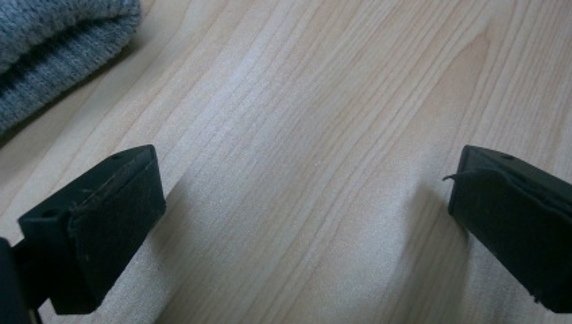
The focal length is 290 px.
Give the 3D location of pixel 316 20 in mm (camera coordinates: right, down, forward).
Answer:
(13, -61, 126)

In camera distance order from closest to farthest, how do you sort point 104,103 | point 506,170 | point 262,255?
point 506,170 < point 262,255 < point 104,103

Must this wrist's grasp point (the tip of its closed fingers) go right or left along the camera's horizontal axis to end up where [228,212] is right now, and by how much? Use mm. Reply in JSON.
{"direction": "left", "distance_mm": 28}

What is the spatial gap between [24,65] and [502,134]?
168 millimetres

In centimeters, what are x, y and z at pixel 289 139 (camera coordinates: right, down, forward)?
(0.1, -0.8, 10.4)

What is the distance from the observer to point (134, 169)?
0.071m

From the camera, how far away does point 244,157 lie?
0.102 meters

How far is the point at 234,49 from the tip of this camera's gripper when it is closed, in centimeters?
5.8

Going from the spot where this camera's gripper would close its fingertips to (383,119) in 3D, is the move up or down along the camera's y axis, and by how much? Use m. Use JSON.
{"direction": "up", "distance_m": 0.018}

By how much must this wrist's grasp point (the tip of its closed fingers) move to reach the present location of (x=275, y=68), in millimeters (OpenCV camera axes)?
(-14, -39, 5)

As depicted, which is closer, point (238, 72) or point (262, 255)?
point (262, 255)

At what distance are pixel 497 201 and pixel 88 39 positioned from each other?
13.6 centimetres

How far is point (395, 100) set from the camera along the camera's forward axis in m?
0.111

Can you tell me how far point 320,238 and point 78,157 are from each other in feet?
0.286

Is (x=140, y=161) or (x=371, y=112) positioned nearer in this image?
(x=140, y=161)

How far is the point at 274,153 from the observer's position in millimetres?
102

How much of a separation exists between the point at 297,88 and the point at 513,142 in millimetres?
81

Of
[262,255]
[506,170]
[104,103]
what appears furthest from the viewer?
[104,103]

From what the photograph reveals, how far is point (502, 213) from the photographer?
2.65 inches

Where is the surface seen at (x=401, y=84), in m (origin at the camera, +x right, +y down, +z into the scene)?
(0.045, -0.030, 0.114)

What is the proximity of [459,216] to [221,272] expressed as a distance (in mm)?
74

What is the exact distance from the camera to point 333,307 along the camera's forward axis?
3.30 inches

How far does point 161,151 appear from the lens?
0.336 ft

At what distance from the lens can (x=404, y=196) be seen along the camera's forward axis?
0.097 metres

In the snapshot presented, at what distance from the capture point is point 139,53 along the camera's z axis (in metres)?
0.119

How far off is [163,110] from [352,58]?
0.251ft

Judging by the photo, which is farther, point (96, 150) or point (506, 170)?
point (96, 150)
